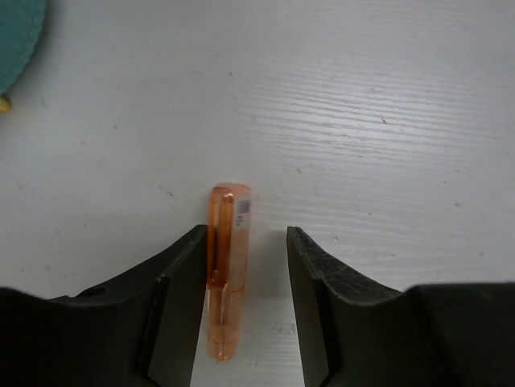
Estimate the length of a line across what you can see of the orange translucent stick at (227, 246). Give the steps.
Physical span ≈ 8.9 cm
Edge pixels: (221, 361), (231, 183)
Span in pixels = √((231 − 221)² + (361 − 183)²) = 178 px
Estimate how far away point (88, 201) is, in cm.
15.9
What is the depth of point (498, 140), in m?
0.158
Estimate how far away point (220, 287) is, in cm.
14.7
